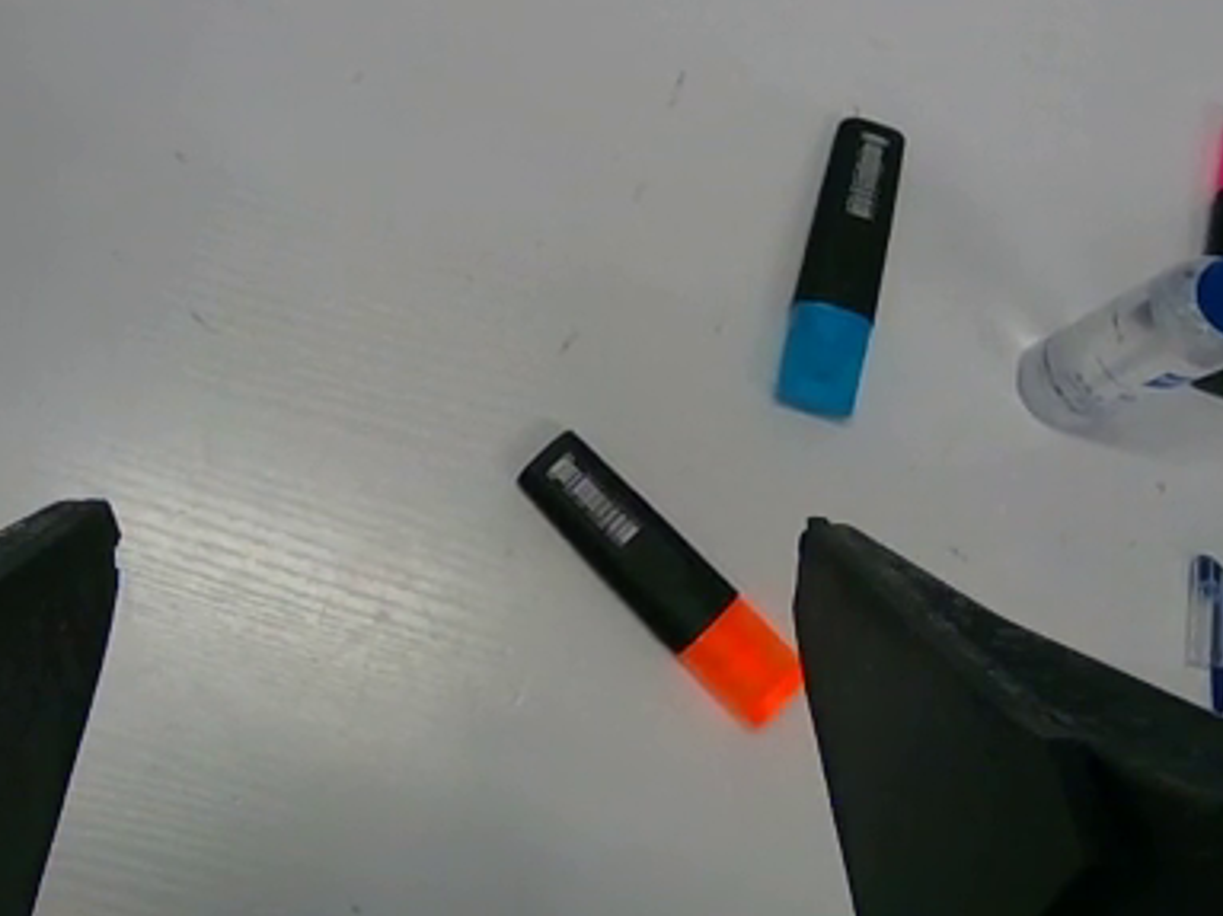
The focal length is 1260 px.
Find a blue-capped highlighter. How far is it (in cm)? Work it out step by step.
Position in the image: (857, 205)
Opposite edges: (804, 260), (880, 275)
Size in the image = √((880 - 804)² + (275 - 260)²) = 77 px
Actual size ≈ 2.5 cm
Distance = focal length · actual size / size in the image = 1260 · 2.5 / 77 = 40.9 cm
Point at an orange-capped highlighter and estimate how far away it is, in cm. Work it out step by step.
Position in the image: (694, 611)
Opposite edges: (538, 457), (784, 703)
Size in the image = √((784 - 538)² + (703 - 457)²) = 348 px
Actual size ≈ 10.3 cm
Distance = focal length · actual size / size in the image = 1260 · 10.3 / 348 = 37.3 cm
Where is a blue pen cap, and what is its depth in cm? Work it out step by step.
Position in the image: (828, 339)
Opposite edges: (812, 414), (834, 308)
Size in the image = √((834 - 812)² + (414 - 308)²) = 108 px
Actual size ≈ 3.5 cm
Distance = focal length · actual size / size in the image = 1260 · 3.5 / 108 = 40.8 cm
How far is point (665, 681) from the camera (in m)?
0.383
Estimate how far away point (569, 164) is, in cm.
42.1
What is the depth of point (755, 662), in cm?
37.2
